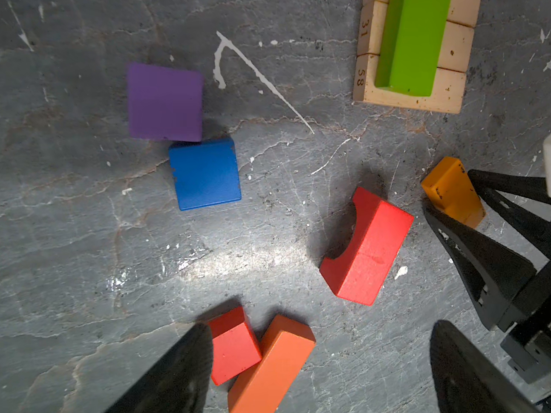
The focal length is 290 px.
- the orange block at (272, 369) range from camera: 19.7 cm.
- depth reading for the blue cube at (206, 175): 14.8 cm.
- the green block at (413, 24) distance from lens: 13.0 cm.
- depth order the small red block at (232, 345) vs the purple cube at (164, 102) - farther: The small red block.
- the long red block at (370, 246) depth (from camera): 16.7 cm.
